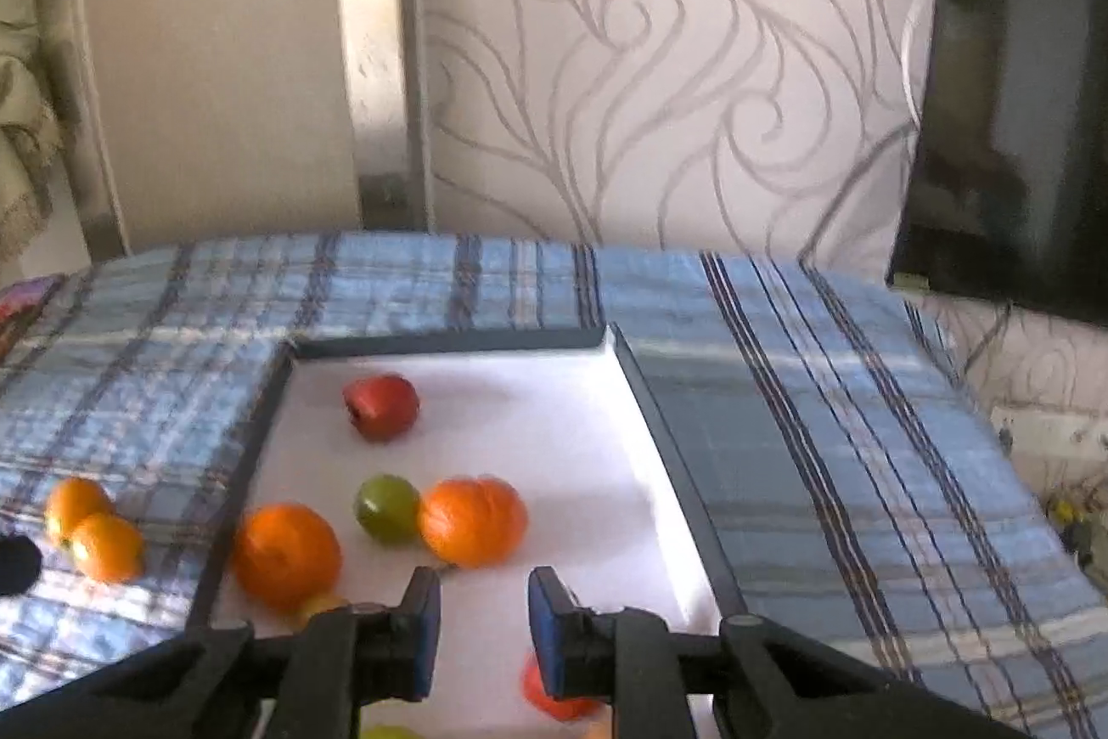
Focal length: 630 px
[request] Any idea how wide the red apple at column 382, row 406 is? Answer in a sentence.
[reply] The red apple at column 382, row 406 has a width of 3.4 cm.
[request] Distance, the red apple at column 382, row 406 to the green fruit at column 386, row 501? Answer in a sentence.
[reply] The Euclidean distance from the red apple at column 382, row 406 to the green fruit at column 386, row 501 measures 6.4 cm.
[request] How far is the green fruit at column 386, row 501 from me, looking through this camera? Answer in a sentence.
[reply] Relative to the camera, the green fruit at column 386, row 501 sits at a depth of 24.6 cm.
[request] Camera-to-red apple at column 382, row 406 range? Answer in a sentence.
[reply] The depth of the red apple at column 382, row 406 is 29.6 cm.
